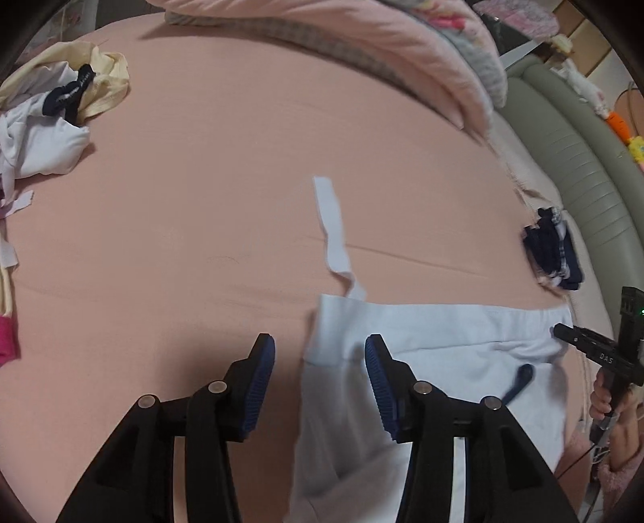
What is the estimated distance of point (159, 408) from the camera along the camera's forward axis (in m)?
0.060

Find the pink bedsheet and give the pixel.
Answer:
(201,241)

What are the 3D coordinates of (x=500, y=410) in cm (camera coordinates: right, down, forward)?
(6.0, 4.6, 5.7)

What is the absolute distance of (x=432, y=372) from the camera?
159mm

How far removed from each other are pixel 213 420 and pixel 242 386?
19mm

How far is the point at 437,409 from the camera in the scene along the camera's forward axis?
2.49 inches

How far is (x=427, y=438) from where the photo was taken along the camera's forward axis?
0.052 m

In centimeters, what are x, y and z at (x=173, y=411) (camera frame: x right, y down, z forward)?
(-5.0, 4.7, 6.3)

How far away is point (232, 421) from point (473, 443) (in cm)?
7.6

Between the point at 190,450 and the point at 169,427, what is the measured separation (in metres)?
0.022

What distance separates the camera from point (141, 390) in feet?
0.293

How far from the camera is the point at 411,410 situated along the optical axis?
0.069m

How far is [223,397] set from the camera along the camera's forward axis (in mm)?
68

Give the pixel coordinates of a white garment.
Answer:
(435,354)

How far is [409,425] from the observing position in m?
0.064

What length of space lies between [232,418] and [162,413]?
0.027 m

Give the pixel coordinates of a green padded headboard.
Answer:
(572, 161)
